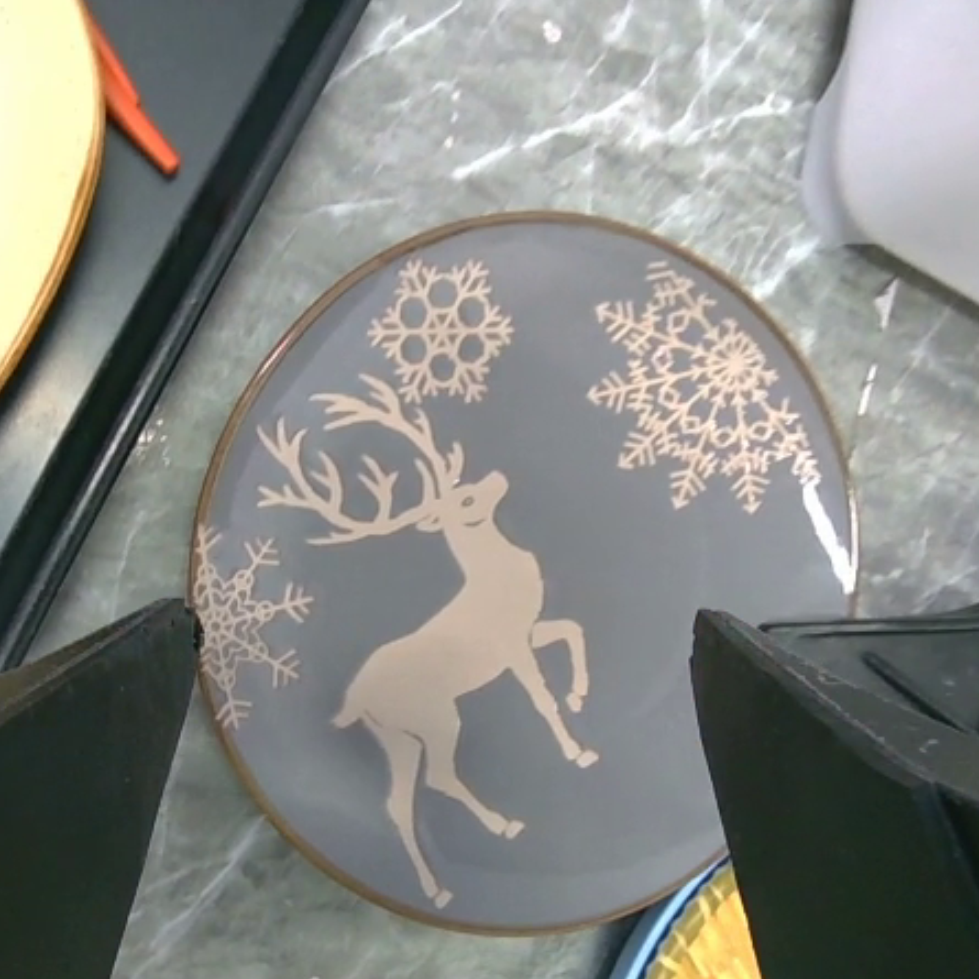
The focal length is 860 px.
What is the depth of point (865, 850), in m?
0.083
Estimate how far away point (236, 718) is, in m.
0.232
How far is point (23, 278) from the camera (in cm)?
19.9
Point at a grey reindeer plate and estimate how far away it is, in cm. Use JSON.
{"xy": [531, 441], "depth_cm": 26.8}
